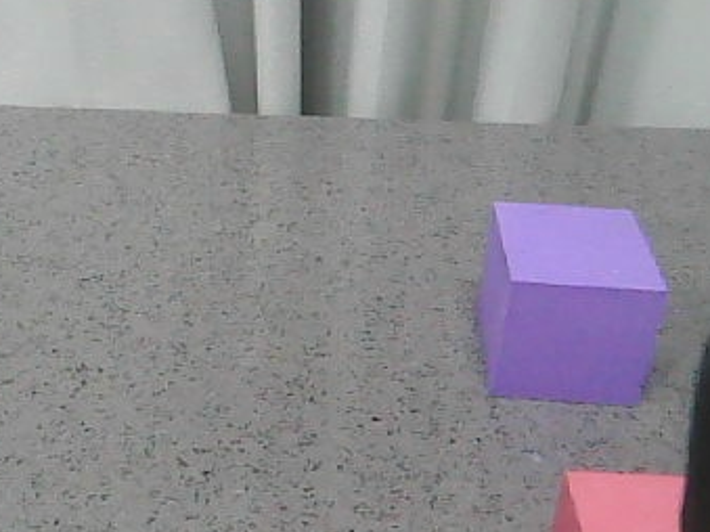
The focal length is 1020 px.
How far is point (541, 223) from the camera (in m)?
0.436
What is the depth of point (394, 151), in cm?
61.2
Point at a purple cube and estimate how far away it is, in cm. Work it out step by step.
Position in the image: (570, 287)
Endpoints: (566, 398), (579, 206)
Size in pixels = √((579 − 566)² + (398 − 206)²) = 192 px
Physical size ≈ 8.2 cm
Distance from the camera = focal length × physical size / size in pixels = 1020 × 8.2 / 192 = 43.6 cm
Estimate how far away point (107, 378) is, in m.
0.429
